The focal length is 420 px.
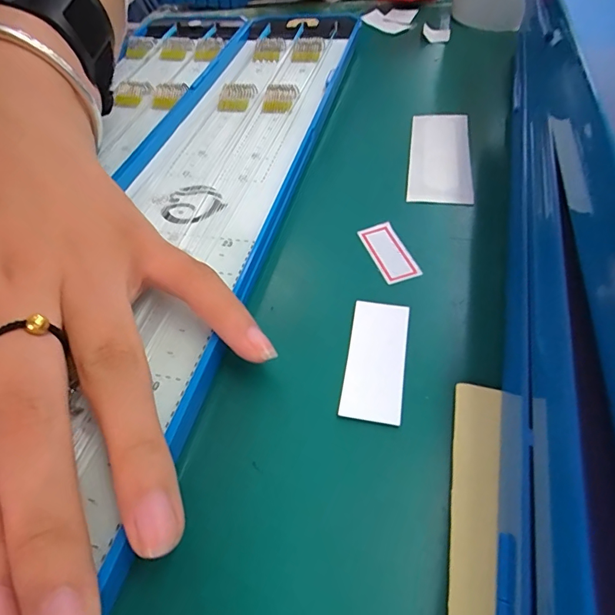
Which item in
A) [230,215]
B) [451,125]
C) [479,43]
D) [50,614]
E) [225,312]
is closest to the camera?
[50,614]

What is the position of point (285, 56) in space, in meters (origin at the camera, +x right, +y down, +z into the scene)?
(-0.016, -0.181, 0.314)

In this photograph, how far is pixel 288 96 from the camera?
26.8 cm

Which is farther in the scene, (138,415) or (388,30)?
(388,30)

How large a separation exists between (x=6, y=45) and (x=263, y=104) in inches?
5.34

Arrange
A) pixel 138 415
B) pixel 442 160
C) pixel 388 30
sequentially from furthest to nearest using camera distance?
pixel 388 30
pixel 442 160
pixel 138 415

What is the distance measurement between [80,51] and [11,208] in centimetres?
10.2

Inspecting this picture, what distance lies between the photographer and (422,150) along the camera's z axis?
0.753 feet

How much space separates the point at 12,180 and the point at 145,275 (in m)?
0.05

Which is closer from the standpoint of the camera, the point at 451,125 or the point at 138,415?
the point at 138,415

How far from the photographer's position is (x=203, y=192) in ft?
0.69

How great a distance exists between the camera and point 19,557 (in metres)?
0.09

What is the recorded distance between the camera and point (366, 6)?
39.9cm

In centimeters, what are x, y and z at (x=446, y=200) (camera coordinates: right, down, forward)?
(6.5, -4.9, 19.8)

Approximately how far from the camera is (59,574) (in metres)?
0.09

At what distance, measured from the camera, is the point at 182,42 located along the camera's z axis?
33.2cm

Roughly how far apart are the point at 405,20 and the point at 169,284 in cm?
34.6

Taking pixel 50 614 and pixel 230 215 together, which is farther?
pixel 230 215

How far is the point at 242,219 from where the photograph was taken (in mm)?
192

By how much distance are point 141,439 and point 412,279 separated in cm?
11.2

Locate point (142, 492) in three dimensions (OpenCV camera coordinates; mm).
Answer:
(-40, 45, 103)

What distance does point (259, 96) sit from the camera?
0.889 ft

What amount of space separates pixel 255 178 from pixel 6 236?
0.12 m
